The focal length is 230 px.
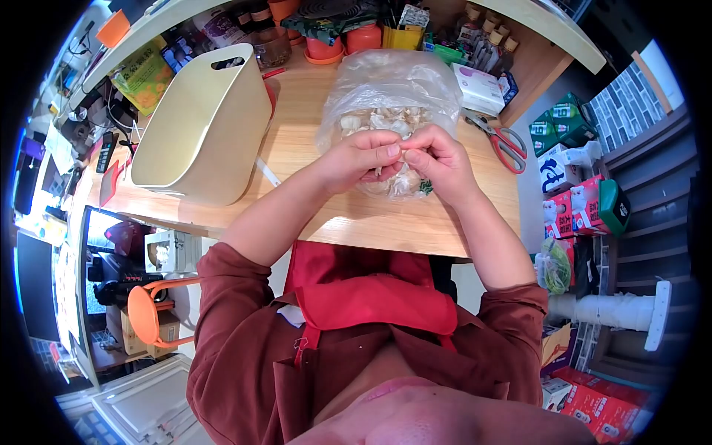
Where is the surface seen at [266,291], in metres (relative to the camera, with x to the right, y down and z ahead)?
(-0.132, 0.092, 0.298)

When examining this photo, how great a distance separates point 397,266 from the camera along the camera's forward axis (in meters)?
0.622

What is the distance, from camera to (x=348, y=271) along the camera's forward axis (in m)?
0.620

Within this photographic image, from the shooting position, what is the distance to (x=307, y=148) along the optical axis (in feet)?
1.205

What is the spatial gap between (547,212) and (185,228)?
2100 millimetres

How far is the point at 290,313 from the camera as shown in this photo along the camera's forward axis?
0.827ft

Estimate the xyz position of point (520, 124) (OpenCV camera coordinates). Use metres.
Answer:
(1.209, -0.762, 1.246)

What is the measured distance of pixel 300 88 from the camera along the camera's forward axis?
0.389m

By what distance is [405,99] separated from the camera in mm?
247

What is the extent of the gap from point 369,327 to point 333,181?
0.175 m

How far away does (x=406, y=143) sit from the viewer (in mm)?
233

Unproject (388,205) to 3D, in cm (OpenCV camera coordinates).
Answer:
(4.8, -3.3, 35.1)

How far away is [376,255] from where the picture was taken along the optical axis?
65.5 cm

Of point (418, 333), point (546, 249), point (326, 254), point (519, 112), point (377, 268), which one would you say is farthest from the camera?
point (546, 249)

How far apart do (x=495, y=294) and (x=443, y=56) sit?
1.479ft

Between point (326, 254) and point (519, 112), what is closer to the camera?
point (519, 112)

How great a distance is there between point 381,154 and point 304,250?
403 millimetres

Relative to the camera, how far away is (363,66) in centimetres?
31.7

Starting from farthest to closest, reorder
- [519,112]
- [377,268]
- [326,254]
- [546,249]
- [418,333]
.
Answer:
1. [546,249]
2. [377,268]
3. [326,254]
4. [519,112]
5. [418,333]

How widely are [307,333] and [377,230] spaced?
185 millimetres

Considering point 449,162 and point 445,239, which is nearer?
point 449,162

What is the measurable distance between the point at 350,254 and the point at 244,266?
387 mm

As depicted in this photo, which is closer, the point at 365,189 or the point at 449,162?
the point at 449,162
